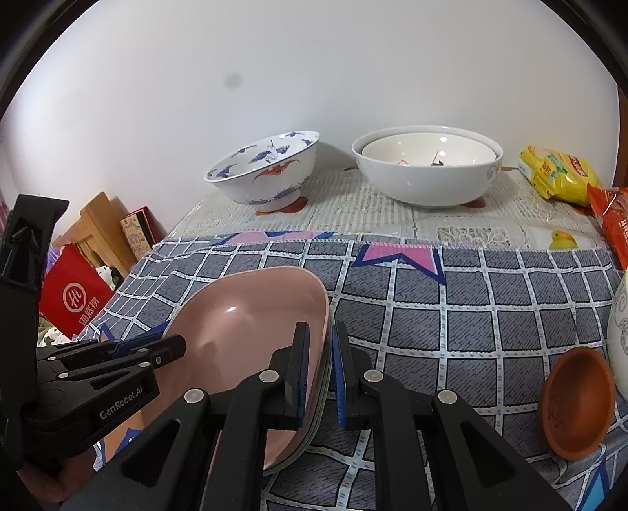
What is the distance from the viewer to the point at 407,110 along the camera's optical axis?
1.016 ft

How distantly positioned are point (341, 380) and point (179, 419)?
5.5cm

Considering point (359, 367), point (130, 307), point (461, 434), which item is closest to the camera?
point (461, 434)

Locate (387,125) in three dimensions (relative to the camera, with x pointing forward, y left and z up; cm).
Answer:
(33.7, -11.3, 23.4)

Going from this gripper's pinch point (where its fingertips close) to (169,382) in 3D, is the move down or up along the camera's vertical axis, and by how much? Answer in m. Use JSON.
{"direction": "down", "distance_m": 0.048}

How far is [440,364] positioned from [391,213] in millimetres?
184

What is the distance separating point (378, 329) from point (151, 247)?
0.735 metres

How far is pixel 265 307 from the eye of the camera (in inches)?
7.15

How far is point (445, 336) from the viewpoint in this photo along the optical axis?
0.483 ft

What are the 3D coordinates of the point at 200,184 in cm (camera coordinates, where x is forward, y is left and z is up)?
(50.0, 28.1, 19.9)

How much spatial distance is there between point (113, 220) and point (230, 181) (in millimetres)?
675

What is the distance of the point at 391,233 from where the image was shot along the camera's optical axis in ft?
0.747

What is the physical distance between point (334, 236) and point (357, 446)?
18.8cm

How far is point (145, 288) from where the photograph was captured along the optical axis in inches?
10.62

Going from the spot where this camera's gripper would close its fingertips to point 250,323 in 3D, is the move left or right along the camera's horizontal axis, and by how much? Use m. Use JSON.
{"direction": "left", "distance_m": 0.054}

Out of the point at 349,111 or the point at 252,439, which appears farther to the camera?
the point at 349,111

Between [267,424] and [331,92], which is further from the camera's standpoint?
[331,92]

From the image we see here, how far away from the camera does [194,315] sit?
183mm

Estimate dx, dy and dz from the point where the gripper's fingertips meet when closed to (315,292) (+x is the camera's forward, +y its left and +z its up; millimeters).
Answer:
(24, 3, 21)

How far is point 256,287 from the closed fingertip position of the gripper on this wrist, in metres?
0.076

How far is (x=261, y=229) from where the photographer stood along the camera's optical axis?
1.023 ft

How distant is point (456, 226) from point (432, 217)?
0.107 ft

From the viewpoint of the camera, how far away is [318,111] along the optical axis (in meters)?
0.349

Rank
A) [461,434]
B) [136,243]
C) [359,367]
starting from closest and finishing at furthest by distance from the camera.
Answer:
[461,434] → [359,367] → [136,243]

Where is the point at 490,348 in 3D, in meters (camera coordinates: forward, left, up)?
(0.129, -0.118, -0.055)

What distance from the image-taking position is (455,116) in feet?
0.951
